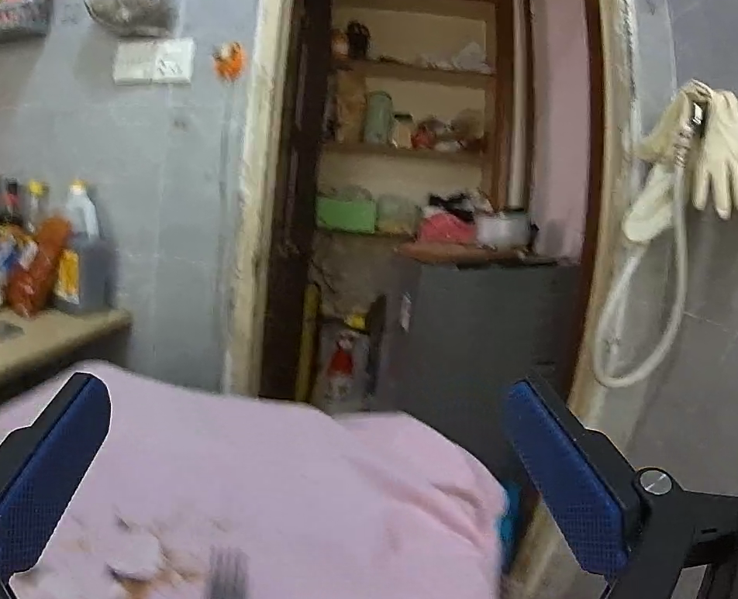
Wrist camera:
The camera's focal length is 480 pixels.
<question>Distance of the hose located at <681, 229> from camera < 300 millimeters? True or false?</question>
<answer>false</answer>
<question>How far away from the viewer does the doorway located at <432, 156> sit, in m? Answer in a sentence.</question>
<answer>The camera sees the doorway located at <432, 156> at a depth of 2.124 meters.</answer>
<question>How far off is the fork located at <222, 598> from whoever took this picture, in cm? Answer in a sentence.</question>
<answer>Measured from the camera, the fork located at <222, 598> is 25.9 centimeters away.</answer>
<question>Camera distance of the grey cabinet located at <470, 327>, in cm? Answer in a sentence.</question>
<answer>The grey cabinet located at <470, 327> is at a depth of 124.8 centimeters.</answer>
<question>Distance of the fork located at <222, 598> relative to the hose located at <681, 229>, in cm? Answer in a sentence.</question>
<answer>The Euclidean distance from the hose located at <681, 229> to the fork located at <222, 598> measures 80.9 centimeters.</answer>
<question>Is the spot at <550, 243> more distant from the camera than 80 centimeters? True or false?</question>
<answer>true</answer>
